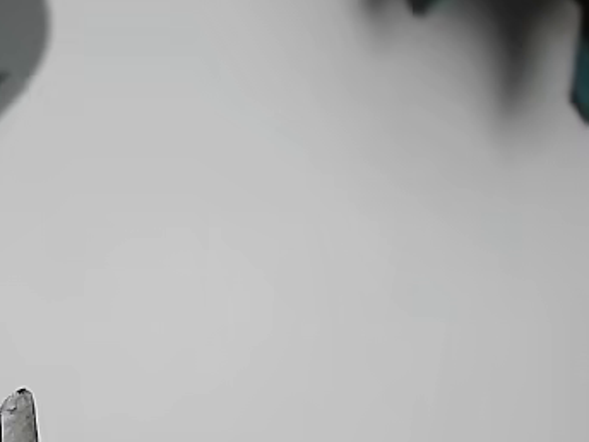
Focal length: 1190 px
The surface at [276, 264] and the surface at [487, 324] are 99 mm apart.
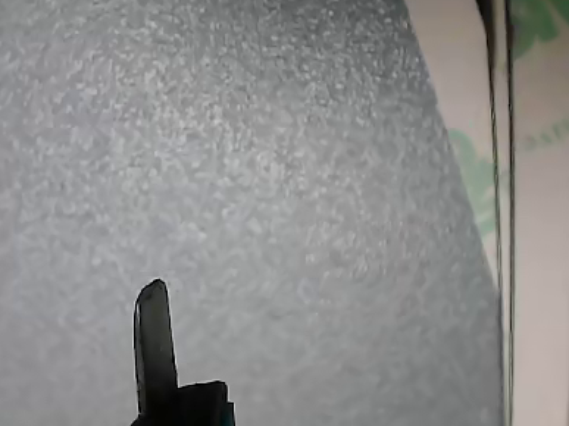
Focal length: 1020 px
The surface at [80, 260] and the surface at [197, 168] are 31 mm apart.
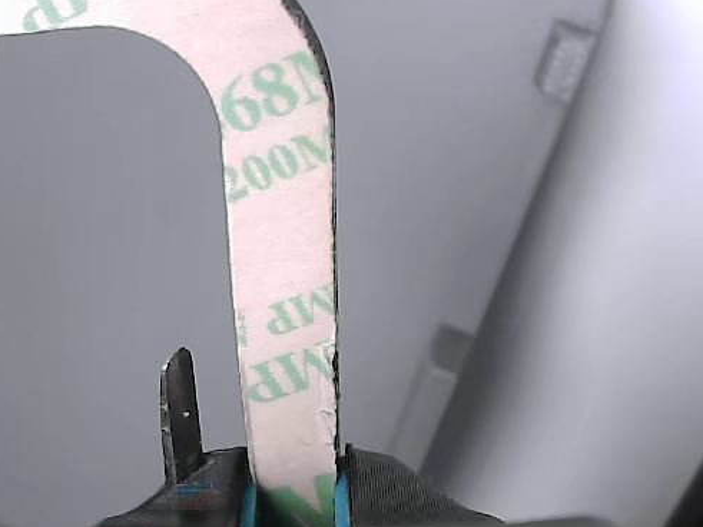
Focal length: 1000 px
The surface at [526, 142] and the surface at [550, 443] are 115 mm apart.
